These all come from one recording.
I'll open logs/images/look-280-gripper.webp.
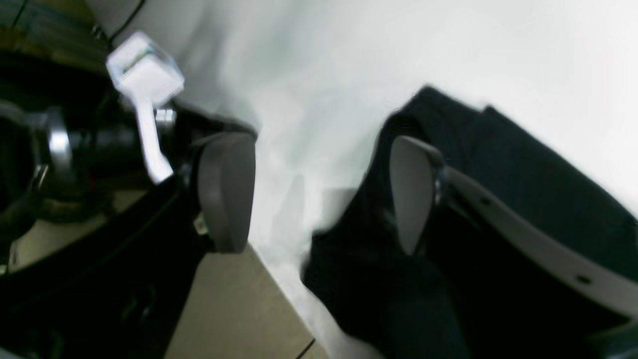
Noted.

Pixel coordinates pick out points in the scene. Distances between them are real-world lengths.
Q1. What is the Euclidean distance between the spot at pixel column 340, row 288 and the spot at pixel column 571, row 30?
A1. 31.5 cm

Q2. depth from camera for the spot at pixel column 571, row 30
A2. 22.2 cm

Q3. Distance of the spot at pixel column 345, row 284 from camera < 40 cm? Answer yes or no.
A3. yes

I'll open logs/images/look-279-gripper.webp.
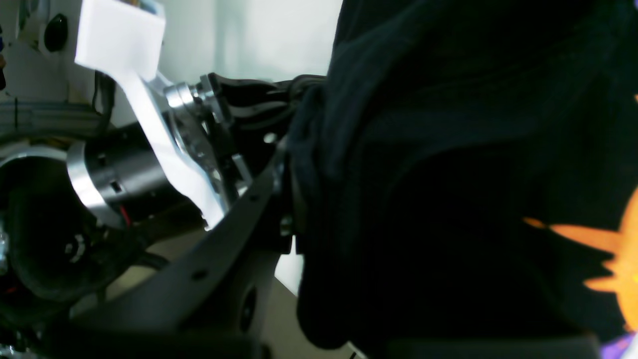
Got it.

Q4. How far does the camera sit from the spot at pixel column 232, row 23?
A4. 25.0 cm

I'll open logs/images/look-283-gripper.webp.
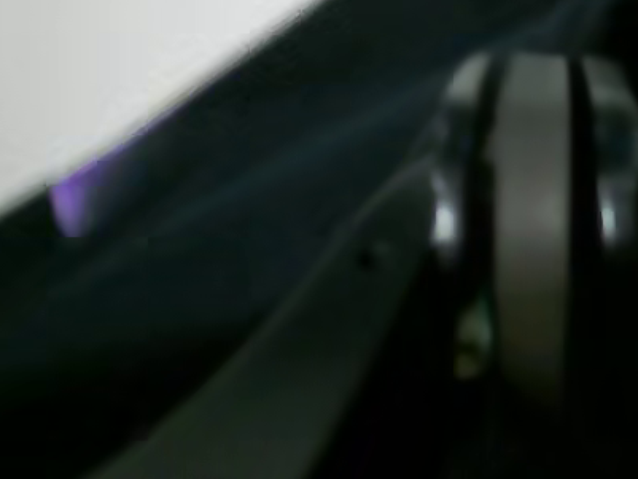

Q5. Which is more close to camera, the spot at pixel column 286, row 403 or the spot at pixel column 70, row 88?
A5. the spot at pixel column 286, row 403

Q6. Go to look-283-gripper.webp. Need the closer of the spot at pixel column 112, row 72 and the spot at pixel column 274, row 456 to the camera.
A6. the spot at pixel column 274, row 456

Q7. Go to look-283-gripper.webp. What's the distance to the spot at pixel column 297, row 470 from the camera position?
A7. 6.5 cm

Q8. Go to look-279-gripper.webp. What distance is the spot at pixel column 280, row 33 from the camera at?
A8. 22.2 cm

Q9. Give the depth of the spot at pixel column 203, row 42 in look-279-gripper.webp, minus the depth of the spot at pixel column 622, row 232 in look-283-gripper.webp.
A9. 18.8 cm

